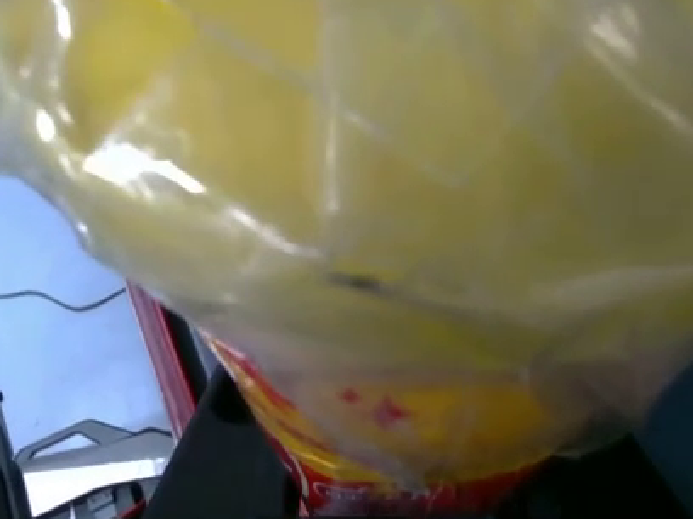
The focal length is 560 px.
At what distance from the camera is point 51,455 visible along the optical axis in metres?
0.96

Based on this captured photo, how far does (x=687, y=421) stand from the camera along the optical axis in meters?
0.28

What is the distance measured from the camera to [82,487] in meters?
0.92

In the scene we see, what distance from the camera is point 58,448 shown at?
98.4 centimetres

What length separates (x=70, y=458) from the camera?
3.115 feet
